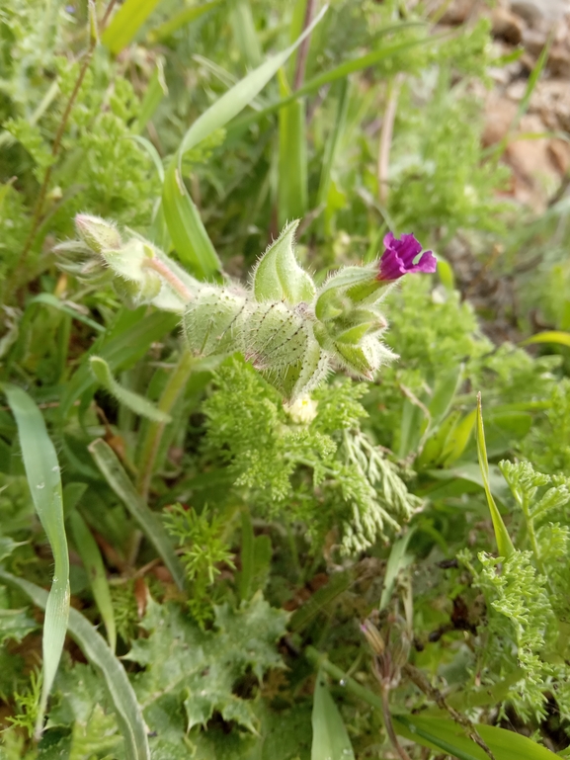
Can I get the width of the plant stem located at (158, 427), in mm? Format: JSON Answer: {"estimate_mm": 3}
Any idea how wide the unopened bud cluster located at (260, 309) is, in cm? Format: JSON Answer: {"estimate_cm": 2.9}
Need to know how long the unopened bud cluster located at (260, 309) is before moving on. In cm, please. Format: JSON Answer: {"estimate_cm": 6.9}
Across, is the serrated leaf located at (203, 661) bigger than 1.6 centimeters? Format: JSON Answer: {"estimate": true}
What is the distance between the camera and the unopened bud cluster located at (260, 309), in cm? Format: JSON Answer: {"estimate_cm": 16.4}
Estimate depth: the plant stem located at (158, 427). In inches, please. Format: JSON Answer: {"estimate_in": 7.7}
